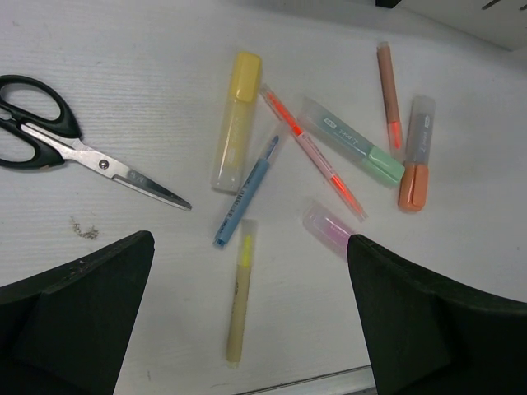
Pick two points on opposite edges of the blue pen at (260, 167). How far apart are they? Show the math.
Actual size ~ 12.0 cm
Opposite edges: (218, 245), (285, 123)
Apparent size = sqrt((285 - 218)**2 + (245 - 123)**2) = 139 px
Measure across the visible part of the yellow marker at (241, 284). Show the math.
Actual size ~ 12.0 cm
Opposite edges: (232, 367), (249, 220)
Apparent size = sqrt((249 - 232)**2 + (367 - 220)**2) = 148 px
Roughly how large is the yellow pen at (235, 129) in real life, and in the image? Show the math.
Actual size ~ 11.5 cm
Opposite edges: (224, 191), (249, 53)
Apparent size = sqrt((249 - 224)**2 + (191 - 53)**2) = 140 px
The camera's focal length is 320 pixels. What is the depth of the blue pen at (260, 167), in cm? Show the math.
Distance from the camera = focal length * actual size / apparent size = 320 * 12.0 / 139 = 27.6 cm
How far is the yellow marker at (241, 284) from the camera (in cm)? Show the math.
Distance from the camera = focal length * actual size / apparent size = 320 * 12.0 / 148 = 25.9 cm
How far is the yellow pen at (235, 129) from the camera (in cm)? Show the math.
Distance from the camera = focal length * actual size / apparent size = 320 * 11.5 / 140 = 26.3 cm
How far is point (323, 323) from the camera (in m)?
0.285
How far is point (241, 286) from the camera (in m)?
0.261
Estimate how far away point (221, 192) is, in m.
0.264
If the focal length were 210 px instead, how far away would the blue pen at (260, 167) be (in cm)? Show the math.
Distance from the camera = focal length * actual size / apparent size = 210 * 12.0 / 139 = 18.1 cm
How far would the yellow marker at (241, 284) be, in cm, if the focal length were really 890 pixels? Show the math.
Distance from the camera = focal length * actual size / apparent size = 890 * 12.0 / 148 = 72.2 cm
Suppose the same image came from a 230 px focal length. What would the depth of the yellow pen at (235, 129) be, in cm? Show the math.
Distance from the camera = focal length * actual size / apparent size = 230 * 11.5 / 140 = 18.9 cm
